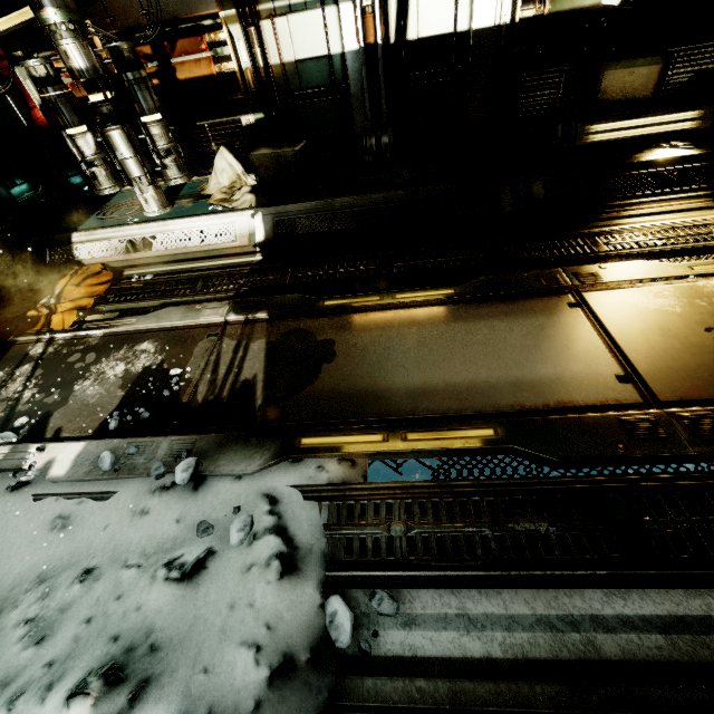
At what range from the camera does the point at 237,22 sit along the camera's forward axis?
5.02 meters

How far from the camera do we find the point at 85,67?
4215 mm

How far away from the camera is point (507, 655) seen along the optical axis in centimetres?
166

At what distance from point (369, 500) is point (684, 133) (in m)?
6.23

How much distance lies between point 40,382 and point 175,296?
160 cm

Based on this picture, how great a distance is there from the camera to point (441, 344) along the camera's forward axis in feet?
10.5

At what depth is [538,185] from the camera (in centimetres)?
459

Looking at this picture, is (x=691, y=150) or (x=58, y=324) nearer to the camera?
(x=58, y=324)

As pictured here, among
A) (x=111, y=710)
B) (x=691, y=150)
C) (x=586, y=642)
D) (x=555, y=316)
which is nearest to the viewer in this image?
(x=111, y=710)

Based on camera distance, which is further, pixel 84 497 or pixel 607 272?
pixel 607 272

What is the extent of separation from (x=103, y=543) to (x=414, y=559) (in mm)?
1913

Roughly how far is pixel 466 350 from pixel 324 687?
2418mm

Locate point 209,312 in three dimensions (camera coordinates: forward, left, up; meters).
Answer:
(4.01, 1.66, 0.50)

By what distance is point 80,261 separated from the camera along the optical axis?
5340 mm

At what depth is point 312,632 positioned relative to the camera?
5.80 ft

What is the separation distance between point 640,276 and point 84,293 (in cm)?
637

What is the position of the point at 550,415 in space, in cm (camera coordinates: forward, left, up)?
(249, -135, -41)

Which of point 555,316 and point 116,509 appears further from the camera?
point 555,316

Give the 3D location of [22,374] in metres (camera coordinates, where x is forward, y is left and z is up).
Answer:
(3.73, 3.50, -0.18)

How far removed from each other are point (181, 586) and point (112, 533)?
791 millimetres

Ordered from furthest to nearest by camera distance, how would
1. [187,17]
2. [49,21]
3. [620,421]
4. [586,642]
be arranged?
1. [187,17]
2. [49,21]
3. [620,421]
4. [586,642]

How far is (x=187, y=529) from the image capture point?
86.5 inches

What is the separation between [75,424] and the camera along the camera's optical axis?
3.11m
